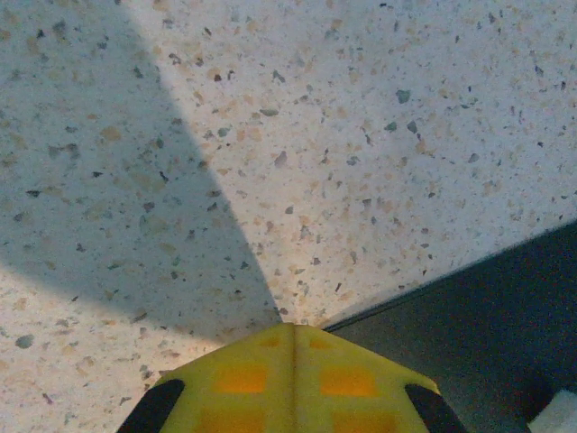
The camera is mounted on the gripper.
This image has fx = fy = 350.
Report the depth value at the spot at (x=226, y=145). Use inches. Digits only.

3.3

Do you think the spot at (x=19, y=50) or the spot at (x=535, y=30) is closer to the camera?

spot at (x=19, y=50)

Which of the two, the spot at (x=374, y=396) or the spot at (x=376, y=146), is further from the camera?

spot at (x=376, y=146)

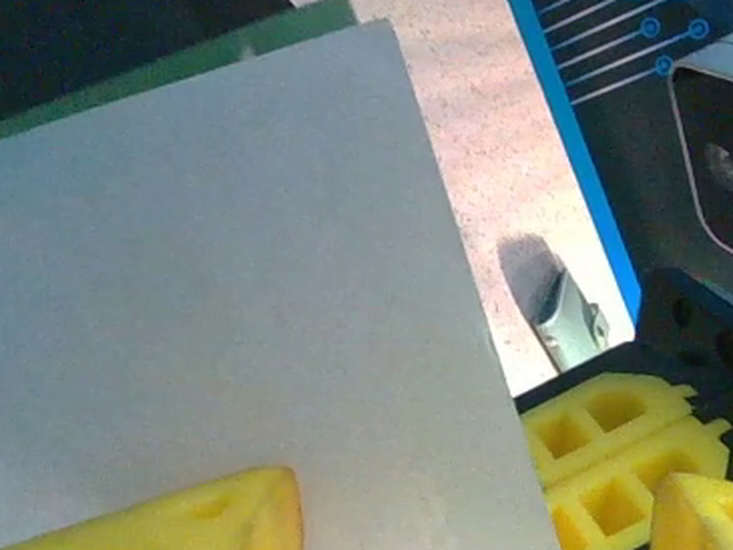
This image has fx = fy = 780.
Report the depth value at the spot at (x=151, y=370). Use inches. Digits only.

3.7

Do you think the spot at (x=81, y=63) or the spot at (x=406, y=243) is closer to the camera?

spot at (x=406, y=243)

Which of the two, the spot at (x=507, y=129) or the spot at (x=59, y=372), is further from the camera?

spot at (x=507, y=129)

